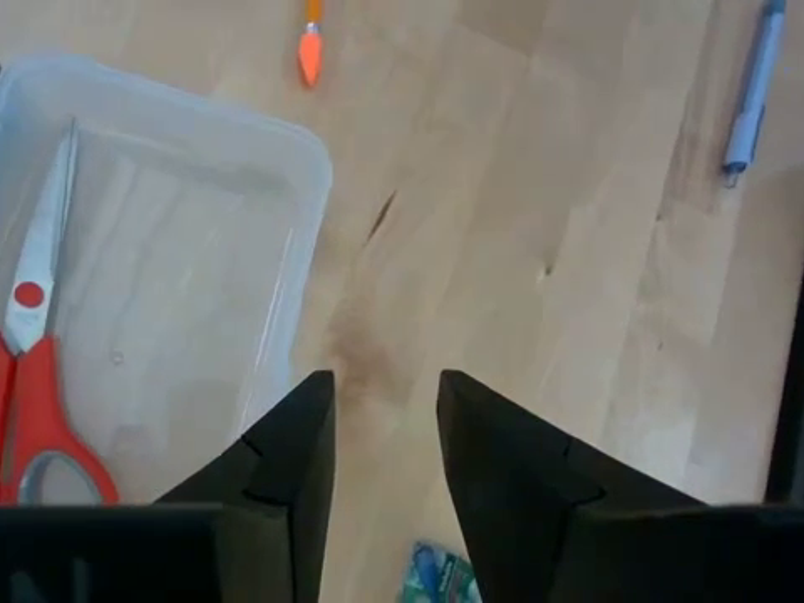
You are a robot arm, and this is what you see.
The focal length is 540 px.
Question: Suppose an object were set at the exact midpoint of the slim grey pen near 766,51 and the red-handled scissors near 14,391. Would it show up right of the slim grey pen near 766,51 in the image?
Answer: no

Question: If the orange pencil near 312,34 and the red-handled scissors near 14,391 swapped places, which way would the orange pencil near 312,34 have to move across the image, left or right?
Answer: left

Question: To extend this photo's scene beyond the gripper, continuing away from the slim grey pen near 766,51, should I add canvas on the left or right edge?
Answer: left

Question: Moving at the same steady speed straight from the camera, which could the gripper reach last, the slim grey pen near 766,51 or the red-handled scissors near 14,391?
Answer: the slim grey pen

